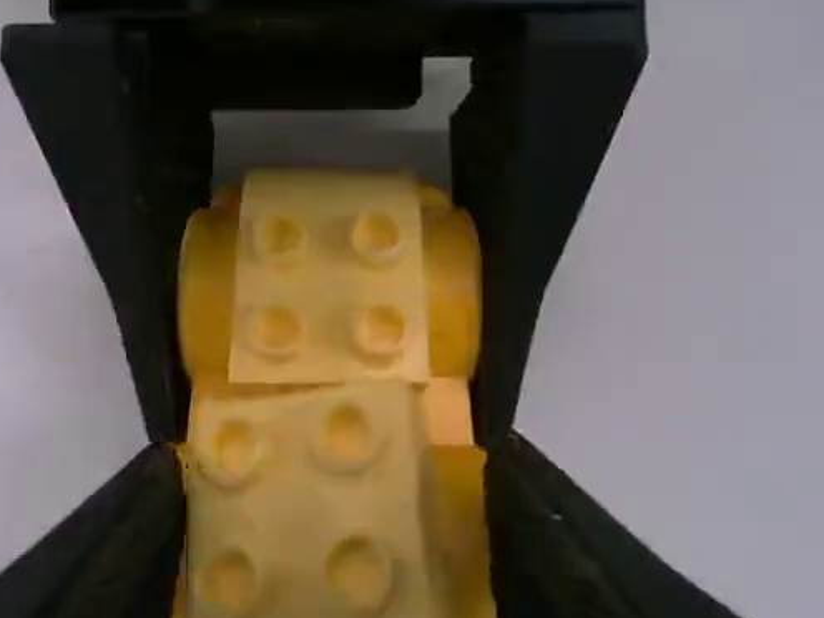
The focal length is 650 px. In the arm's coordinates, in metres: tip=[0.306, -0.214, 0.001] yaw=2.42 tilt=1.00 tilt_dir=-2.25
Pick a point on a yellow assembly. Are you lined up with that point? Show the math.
Yellow assembly: pixel (313, 470)
Going straight down, the gripper lands at: (336, 470)
Offset right in the image ≈ -0.002 m
Offset up in the image ≈ -0.002 m
Image right, in the arm's axes = (cos(yaw), sin(yaw)) = (cos(2.42), sin(2.42)) = (-0.751, 0.661)
Image up, in the arm's axes = (-sin(yaw), cos(yaw)) = (-0.661, -0.751)
Move = offset right × image right + offset up × image up = -0.002 × (-0.751, 0.661) + (-0.002) × (-0.661, -0.751) = (0.003, 0.000) m
Goal = tip + move = (0.306, -0.214) + (0.003, 0.000) = (0.309, -0.214) m
Distance to move = √(0.003² + 0.000²) = 0.003 m
Lined up (within 0.02 m)? 0.003 < 0.02, so yes
